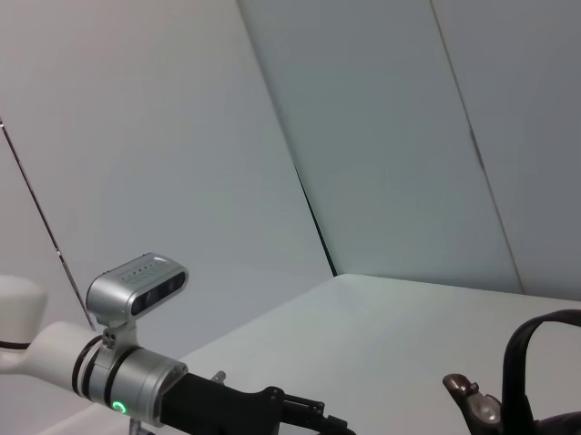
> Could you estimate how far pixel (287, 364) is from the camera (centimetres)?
69.9 centimetres
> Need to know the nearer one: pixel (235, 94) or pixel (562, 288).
Pixel (562, 288)
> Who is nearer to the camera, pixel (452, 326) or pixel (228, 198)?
Pixel (452, 326)
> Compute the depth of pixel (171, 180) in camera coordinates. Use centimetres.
87.7 centimetres
